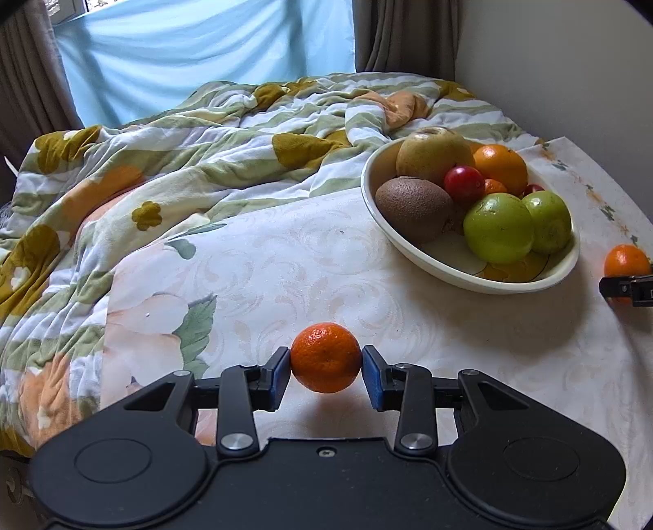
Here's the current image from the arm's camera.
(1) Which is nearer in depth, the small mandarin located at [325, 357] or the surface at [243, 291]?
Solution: the small mandarin located at [325, 357]
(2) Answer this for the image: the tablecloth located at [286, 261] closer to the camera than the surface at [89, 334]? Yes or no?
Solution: yes
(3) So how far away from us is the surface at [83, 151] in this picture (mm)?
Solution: 577 mm
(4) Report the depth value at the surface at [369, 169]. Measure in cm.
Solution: 24.3 cm
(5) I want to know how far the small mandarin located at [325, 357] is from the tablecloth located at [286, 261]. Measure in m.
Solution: 0.117 m
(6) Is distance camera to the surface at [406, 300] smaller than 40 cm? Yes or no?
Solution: yes
